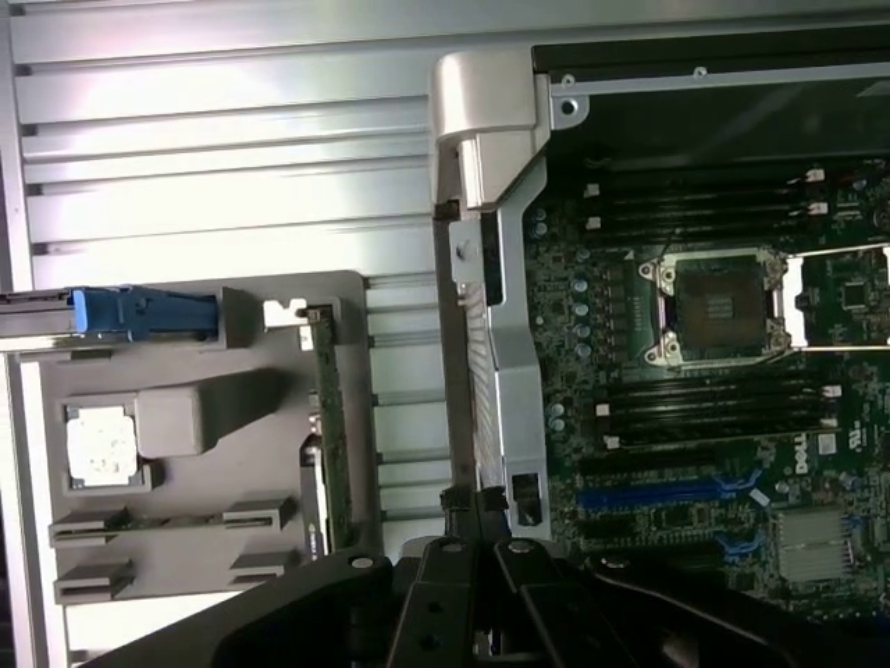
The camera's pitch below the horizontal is 88°.
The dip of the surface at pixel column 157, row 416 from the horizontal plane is 1°.
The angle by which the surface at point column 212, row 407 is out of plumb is 8°.
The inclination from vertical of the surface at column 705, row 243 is 90°.
